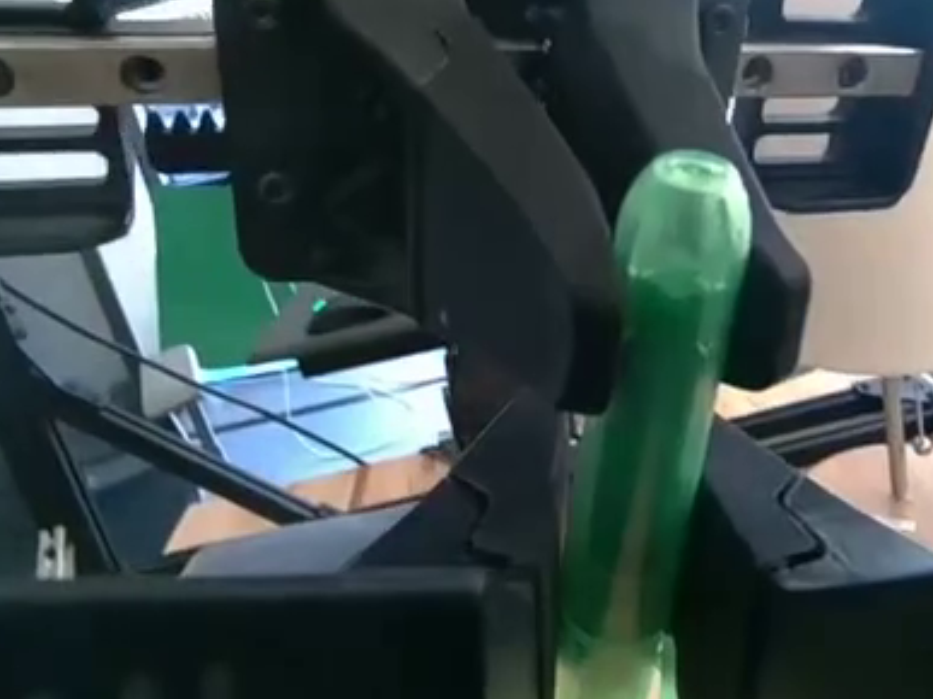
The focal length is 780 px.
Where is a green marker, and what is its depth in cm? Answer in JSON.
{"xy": [685, 220], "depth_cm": 6.1}
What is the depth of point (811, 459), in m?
0.67
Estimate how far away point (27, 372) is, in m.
0.58
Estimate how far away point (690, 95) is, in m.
0.09
